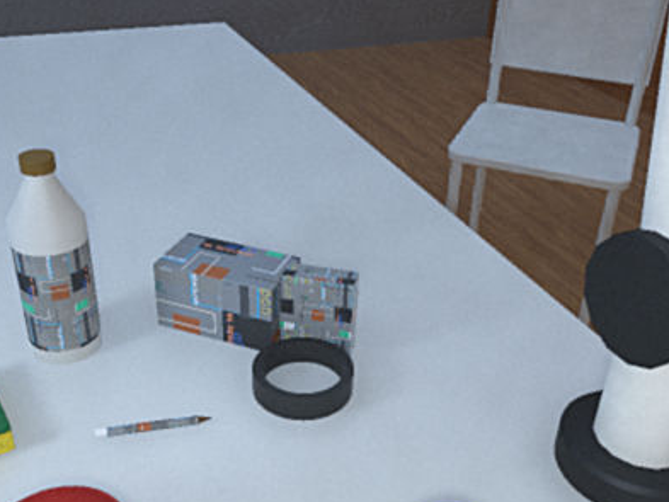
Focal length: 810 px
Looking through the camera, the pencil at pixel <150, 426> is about 0.688 m away.
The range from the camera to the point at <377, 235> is 1.017 m.
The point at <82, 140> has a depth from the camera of 1.248 m.
